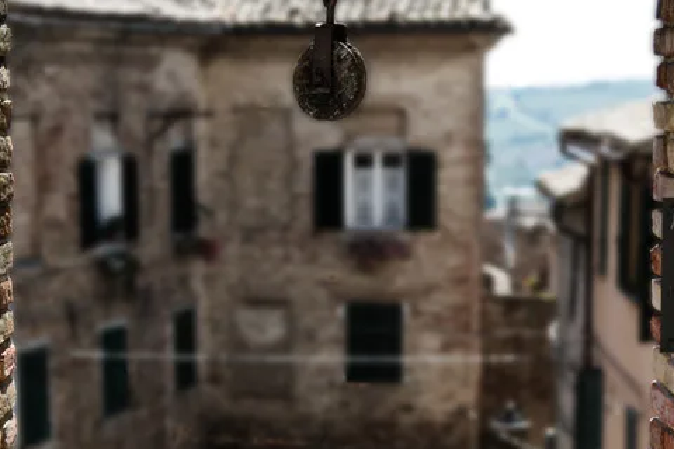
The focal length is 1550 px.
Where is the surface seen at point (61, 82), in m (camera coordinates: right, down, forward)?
(-3.07, -1.58, 17.26)

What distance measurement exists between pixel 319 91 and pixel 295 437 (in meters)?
17.1

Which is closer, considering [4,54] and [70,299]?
[4,54]

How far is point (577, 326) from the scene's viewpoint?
19.4 meters

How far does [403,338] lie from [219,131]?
3751mm

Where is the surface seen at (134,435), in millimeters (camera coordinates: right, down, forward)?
(-2528, 2631, 19167)

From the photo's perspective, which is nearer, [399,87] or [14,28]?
[14,28]

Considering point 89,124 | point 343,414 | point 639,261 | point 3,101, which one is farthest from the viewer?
point 343,414

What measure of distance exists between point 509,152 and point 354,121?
26.4 metres

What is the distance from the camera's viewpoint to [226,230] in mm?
21028

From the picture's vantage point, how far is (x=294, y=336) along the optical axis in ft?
69.0

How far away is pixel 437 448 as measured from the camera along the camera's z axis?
2106 cm

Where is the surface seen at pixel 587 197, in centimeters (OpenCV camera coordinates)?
(302, -33, 1880)

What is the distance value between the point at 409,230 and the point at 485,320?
222cm

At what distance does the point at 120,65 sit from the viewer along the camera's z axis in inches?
737

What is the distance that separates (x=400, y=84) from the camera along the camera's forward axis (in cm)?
2047

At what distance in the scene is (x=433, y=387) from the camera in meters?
20.9

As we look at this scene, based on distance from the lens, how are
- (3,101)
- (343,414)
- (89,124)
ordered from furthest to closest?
(343,414) > (89,124) > (3,101)

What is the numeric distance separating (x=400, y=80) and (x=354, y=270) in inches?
102

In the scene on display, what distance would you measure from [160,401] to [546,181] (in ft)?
19.7

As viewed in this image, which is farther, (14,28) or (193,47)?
(193,47)

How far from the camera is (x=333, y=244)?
2080 cm

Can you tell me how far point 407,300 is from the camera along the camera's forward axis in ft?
68.4
